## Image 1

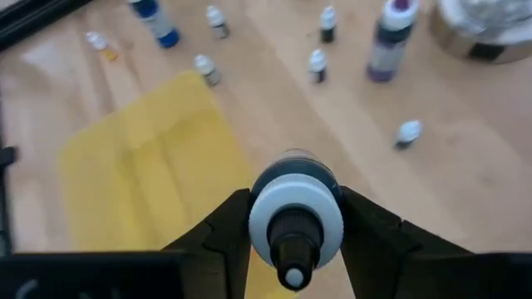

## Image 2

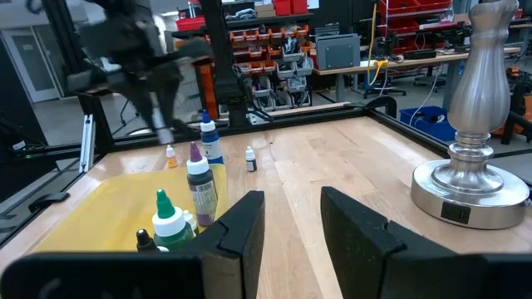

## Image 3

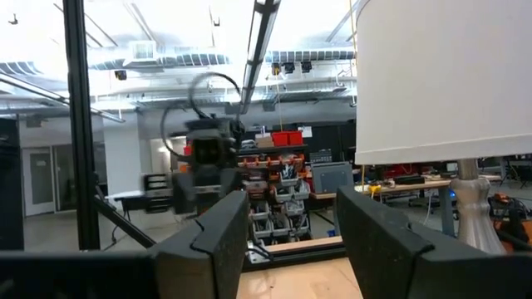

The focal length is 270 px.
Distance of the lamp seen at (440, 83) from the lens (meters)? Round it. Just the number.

0.24

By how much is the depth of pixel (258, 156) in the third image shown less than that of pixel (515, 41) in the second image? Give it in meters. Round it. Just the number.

1.12

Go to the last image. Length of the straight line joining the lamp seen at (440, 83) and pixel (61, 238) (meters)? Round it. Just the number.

4.29

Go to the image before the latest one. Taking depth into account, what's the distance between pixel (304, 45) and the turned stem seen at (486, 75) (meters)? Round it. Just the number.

2.14

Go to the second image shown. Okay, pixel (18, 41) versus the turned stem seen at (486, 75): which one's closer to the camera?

turned stem seen at (486, 75)

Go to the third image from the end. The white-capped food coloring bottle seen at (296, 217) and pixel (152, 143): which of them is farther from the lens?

pixel (152, 143)

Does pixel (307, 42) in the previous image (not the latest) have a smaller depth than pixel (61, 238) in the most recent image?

Yes

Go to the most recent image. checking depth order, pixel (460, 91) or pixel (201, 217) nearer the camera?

pixel (201, 217)

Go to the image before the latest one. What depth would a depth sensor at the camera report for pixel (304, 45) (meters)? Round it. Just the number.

2.27

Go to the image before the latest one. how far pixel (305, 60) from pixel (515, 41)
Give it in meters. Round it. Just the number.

3.34

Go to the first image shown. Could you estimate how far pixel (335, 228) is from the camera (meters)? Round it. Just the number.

0.08

